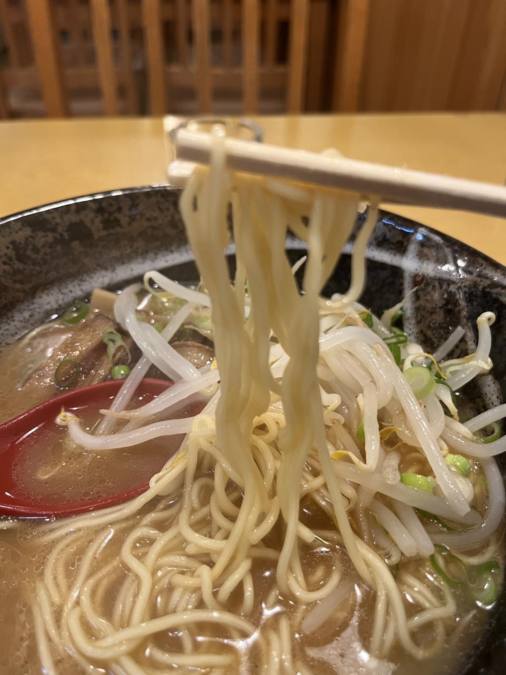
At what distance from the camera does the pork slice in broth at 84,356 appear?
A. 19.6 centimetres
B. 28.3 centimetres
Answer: B
